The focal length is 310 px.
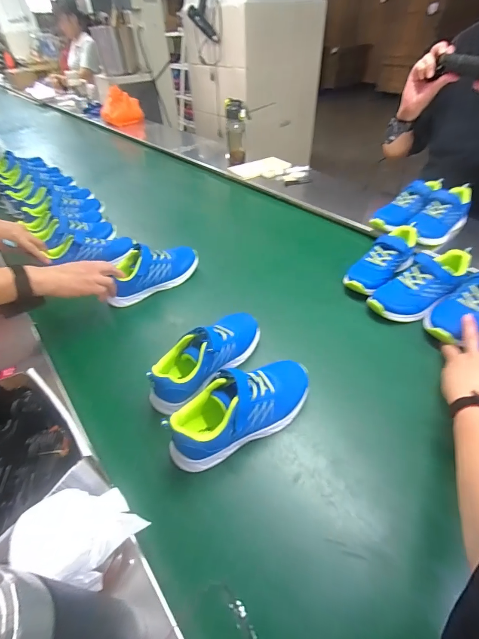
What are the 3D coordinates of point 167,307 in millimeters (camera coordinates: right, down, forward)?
(-156, -26, 661)

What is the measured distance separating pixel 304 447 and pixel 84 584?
0.912ft

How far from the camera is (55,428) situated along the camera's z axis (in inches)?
13.70

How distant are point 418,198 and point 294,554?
78.0 centimetres

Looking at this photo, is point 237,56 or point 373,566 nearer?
point 373,566

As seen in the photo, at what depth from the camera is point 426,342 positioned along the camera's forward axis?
0.543 meters

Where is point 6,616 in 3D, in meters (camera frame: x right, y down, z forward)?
(-0.101, 0.128, 0.132)

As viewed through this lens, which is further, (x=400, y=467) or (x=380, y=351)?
(x=380, y=351)

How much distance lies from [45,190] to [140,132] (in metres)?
1.090

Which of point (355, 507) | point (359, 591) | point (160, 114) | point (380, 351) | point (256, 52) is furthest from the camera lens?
point (160, 114)

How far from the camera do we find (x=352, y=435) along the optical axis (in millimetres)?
441

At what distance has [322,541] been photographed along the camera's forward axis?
35.6 cm

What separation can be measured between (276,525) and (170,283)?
495mm

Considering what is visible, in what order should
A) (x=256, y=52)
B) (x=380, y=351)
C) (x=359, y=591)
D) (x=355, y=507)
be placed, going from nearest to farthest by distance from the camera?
(x=359, y=591) < (x=355, y=507) < (x=380, y=351) < (x=256, y=52)

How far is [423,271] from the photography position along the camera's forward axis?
57.5 cm

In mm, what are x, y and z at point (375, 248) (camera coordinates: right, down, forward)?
(288, -150, 650)

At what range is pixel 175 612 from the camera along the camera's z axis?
297mm

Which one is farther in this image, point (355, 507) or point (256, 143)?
point (256, 143)

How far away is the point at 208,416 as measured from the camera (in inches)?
17.13

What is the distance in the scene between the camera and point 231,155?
116.4 cm

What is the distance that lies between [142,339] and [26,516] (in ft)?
1.223

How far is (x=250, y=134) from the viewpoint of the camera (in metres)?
2.133

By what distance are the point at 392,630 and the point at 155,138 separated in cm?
261.3
